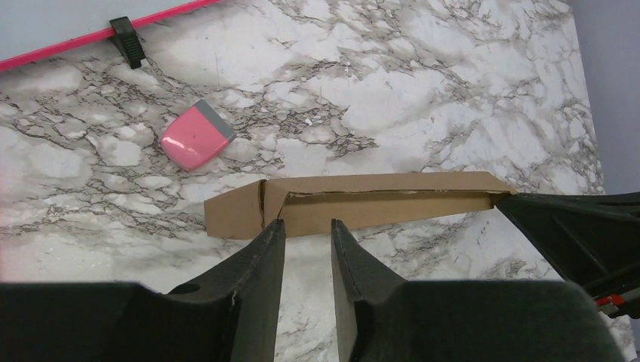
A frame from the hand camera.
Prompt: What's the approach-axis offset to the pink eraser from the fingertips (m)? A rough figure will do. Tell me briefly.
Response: 0.12 meters or so.

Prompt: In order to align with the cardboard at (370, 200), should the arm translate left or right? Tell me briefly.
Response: Going by the photo, right.

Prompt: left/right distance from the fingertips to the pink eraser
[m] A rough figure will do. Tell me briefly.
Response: 0.09 meters left, approximately.

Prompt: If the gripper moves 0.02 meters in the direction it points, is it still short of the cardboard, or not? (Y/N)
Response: Y

